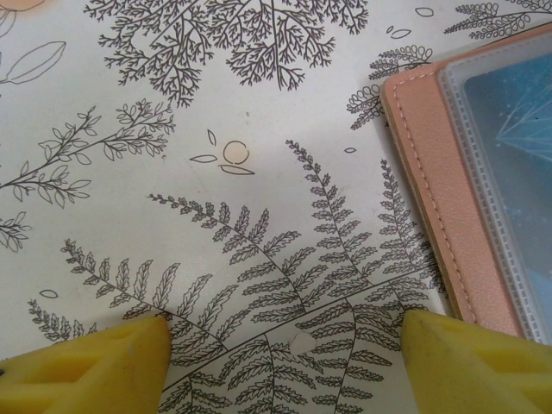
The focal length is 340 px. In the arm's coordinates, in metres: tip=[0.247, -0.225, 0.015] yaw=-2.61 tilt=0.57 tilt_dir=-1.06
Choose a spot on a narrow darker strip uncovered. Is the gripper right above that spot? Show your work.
Narrow darker strip uncovered: at (517, 112)
Where the gripper would land: (285, 329)
Offset right in the image ≈ 0.063 m
Offset up in the image ≈ 0.058 m
Image right, in the arm's axes = (cos(yaw), sin(yaw)) = (cos(-2.61), sin(-2.61)) = (-0.862, -0.507)
Image up, in the arm's axes = (-sin(yaw), cos(yaw)) = (0.507, -0.862)
Move = offset right × image right + offset up × image up = 0.063 × (-0.862, -0.507) + 0.058 × (0.507, -0.862) = (-0.025, -0.082) m
New position = tip + move = (0.247, -0.225) + (-0.025, -0.082) = (0.222, -0.307) m
Distance to move = √((-0.025)² + (-0.082)²) = 0.086 m
Lined up (within 0.02 m)? 0.086 ≥ 0.02, so no
